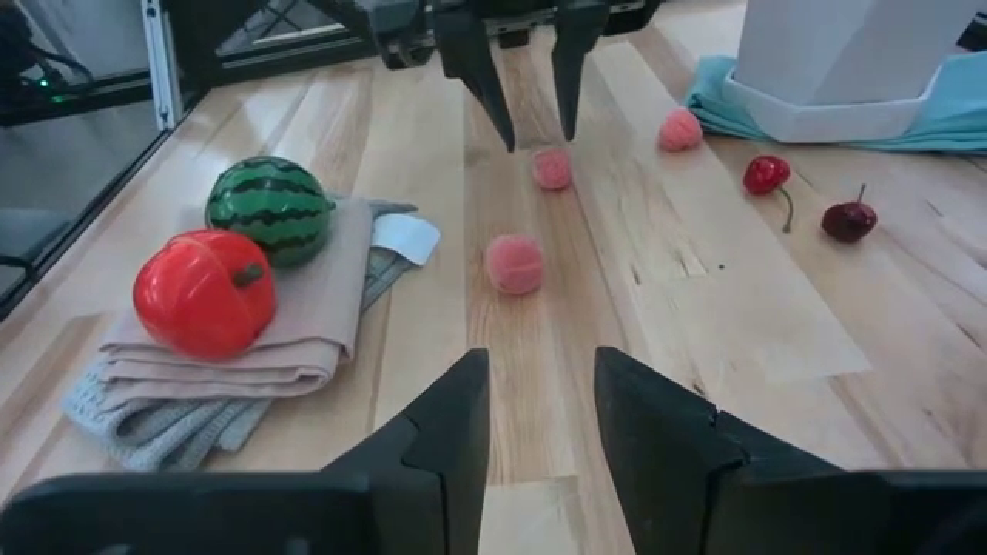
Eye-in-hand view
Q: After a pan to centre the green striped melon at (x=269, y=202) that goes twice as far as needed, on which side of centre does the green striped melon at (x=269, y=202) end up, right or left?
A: right
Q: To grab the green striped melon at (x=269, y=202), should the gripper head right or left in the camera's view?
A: left
